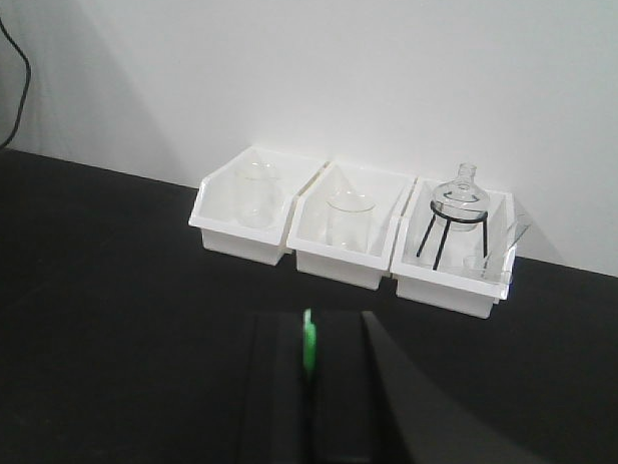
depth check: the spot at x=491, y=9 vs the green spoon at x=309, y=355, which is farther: the spot at x=491, y=9
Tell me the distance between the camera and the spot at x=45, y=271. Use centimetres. 73.0 cm
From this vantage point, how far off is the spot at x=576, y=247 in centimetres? 83.7 cm
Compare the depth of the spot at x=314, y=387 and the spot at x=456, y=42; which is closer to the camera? the spot at x=314, y=387
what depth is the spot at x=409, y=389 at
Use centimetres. 8.7 cm
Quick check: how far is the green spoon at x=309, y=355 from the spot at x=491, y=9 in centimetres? 75.9 cm
